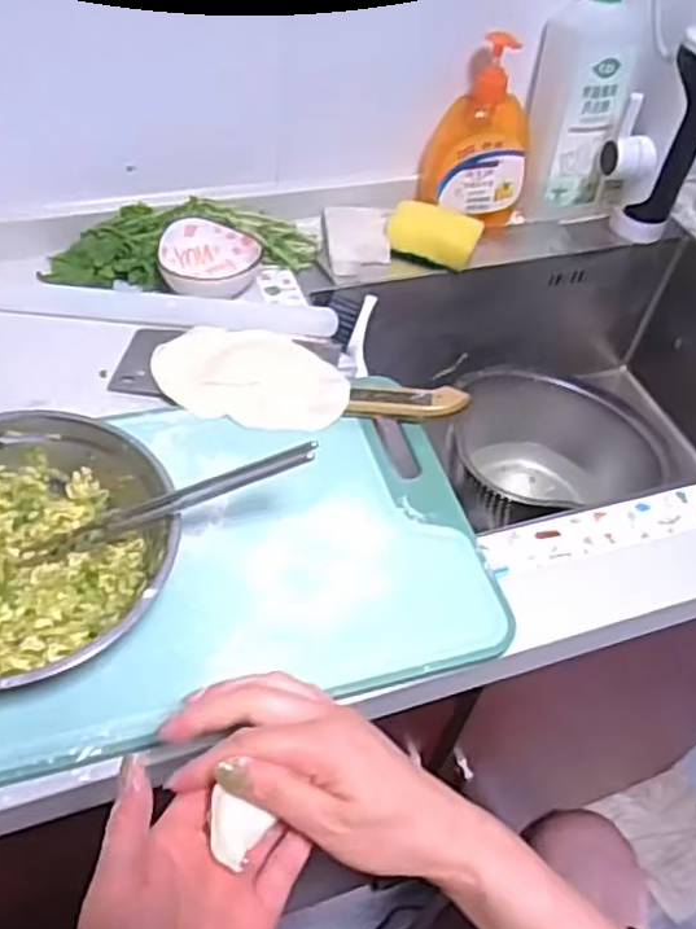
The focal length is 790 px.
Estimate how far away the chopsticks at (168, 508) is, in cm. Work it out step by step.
Opposite edges: (20, 562), (316, 444)
Actual size ≈ 20.3 cm
Apparent size = √((316 − 20)² + (562 − 444)²) = 319 px
Distance from the camera = focal length × actual size / apparent size = 790 × 20.3 / 319 = 50.3 cm
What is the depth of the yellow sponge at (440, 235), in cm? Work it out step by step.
Opposite edges: (387, 220), (476, 246)
Actual size ≈ 9.2 cm
Apparent size = √((476 − 387)² + (246 − 220)²) = 93 px
Distance from the camera = focal length × actual size / apparent size = 790 × 9.2 / 93 = 78.2 cm
